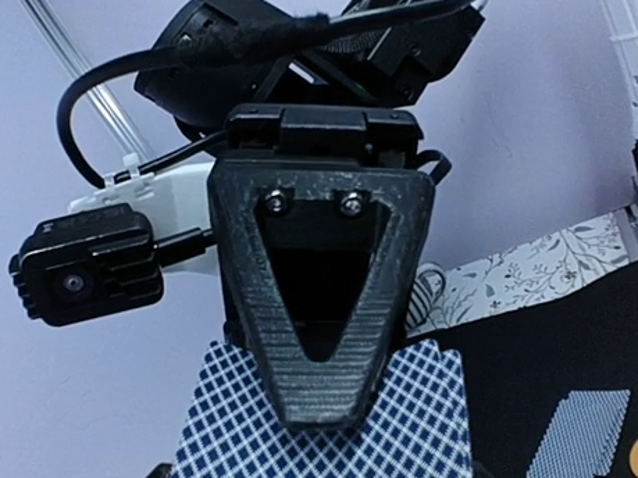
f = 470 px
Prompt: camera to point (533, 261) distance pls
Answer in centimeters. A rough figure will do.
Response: 59 cm

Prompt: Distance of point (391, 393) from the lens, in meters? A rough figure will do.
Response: 0.10 m

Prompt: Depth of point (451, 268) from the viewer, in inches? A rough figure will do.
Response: 31 in

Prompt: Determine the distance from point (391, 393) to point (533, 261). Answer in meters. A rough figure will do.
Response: 0.56 m

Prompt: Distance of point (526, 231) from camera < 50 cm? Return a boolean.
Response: false

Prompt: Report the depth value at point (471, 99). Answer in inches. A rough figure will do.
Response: 24 in

